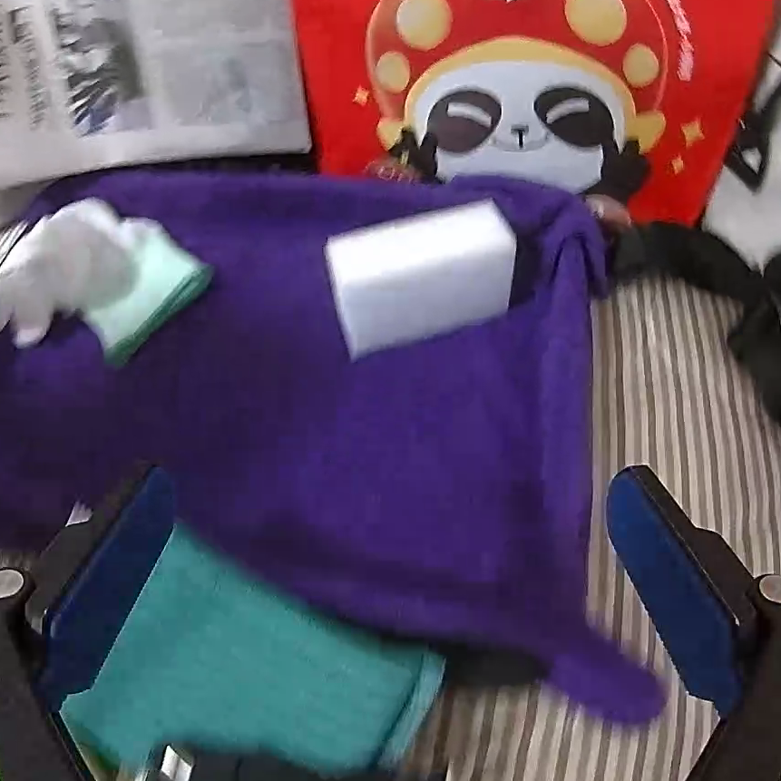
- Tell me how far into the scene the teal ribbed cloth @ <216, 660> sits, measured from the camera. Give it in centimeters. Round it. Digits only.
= 15
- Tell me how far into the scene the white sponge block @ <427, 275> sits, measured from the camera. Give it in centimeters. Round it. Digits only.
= 23
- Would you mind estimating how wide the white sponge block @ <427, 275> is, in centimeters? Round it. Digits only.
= 6
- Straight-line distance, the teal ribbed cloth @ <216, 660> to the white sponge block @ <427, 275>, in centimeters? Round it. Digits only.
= 17
